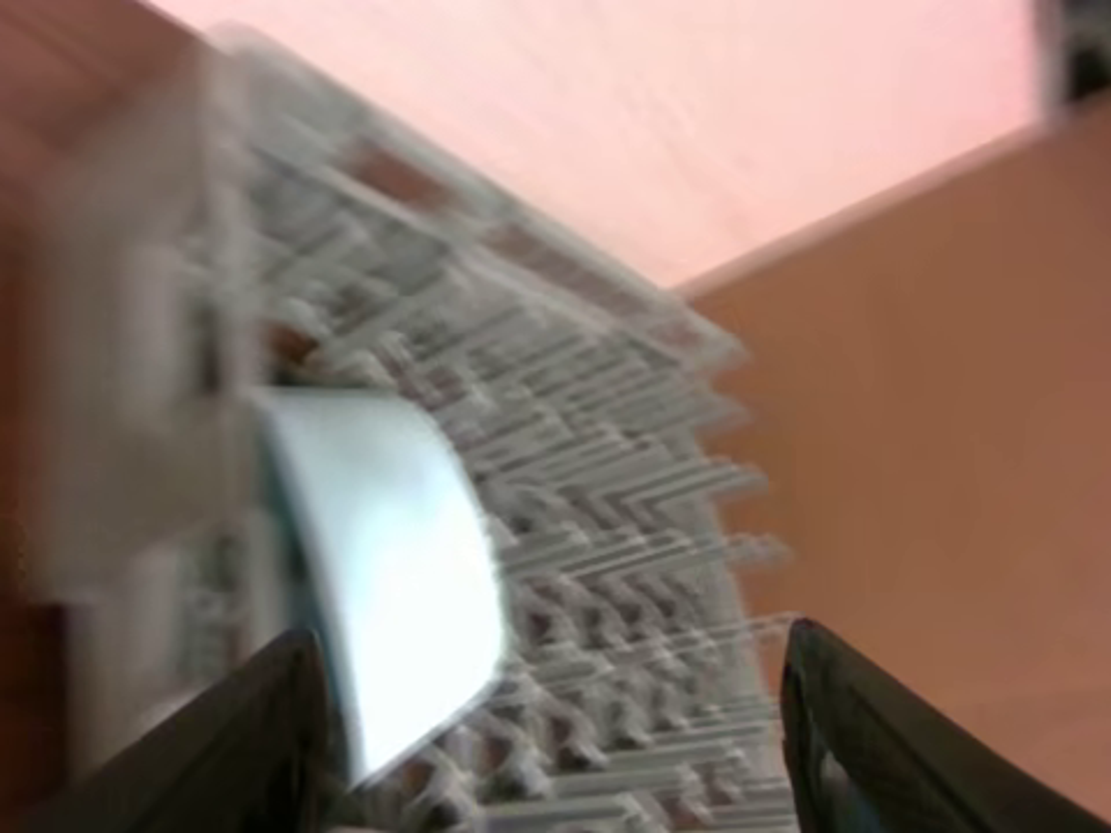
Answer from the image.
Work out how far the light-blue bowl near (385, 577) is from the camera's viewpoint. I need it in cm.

Roughly 18.8 centimeters from the viewpoint.

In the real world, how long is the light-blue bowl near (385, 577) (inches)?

It comes to about 3.9 inches.

